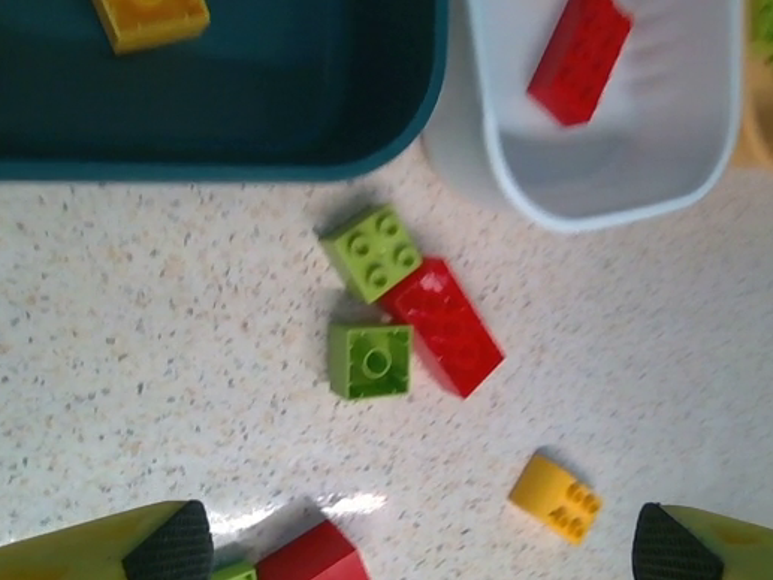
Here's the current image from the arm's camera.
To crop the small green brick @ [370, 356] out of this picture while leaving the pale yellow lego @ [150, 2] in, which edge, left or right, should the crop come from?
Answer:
right
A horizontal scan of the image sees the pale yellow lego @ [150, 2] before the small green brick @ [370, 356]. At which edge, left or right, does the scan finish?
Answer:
right
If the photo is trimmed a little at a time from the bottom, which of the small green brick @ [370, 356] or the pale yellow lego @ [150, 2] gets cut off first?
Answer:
the small green brick
